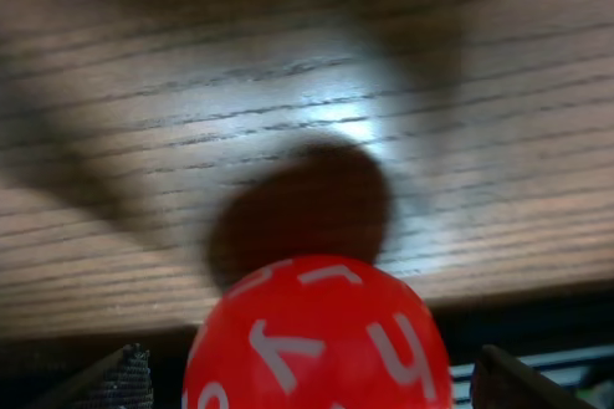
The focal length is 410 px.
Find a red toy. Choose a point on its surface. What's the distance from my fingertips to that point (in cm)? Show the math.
Where the fingertips would meet: pixel (301, 367), depth ≈ 9.5 cm
Red toy: pixel (317, 371), depth ≈ 7.6 cm
Forward = object depth − fingertip depth = 7.6 − 9.5 = -1.9 cm
Right of the fingertips ≈ 0.3 cm
Down from the fingertips ≈ -0.6 cm
Distance = √(forward² + right² + down²) = √((-1.9)² + 0.3² + (-0.6)²) = 2.0 cm
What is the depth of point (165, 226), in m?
0.102
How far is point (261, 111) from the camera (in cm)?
8.2
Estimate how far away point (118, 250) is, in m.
0.107
